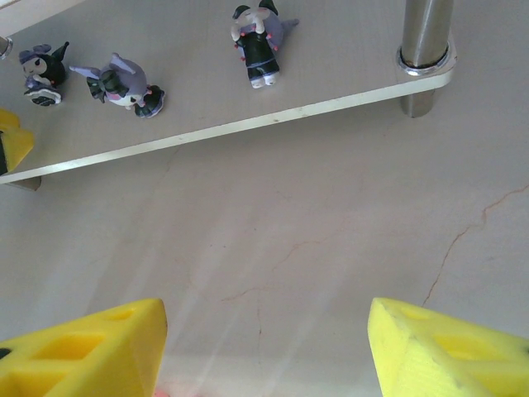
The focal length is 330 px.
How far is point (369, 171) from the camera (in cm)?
26.6
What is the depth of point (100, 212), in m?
0.368
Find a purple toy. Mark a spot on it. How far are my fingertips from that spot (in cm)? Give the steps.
Where the fingertips would meet: pixel (267, 314), depth ≈ 9.4 cm
Purple toy: pixel (120, 83), depth ≈ 23.6 cm
Ahead = object depth - fingertip depth = 23.6 - 9.4 = 14.2 cm
Right of the fingertips ≈ -10.6 cm
Down from the fingertips ≈ -11.8 cm
Distance = sqrt(ahead^2 + right^2 + down^2) = sqrt(14.2^2 + (-10.6)^2 + (-11.8)^2) = 21.3 cm
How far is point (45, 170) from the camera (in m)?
0.331
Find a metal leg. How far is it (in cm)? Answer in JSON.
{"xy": [423, 53], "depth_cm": 19.2}
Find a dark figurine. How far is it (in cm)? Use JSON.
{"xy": [45, 70], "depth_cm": 32.0}
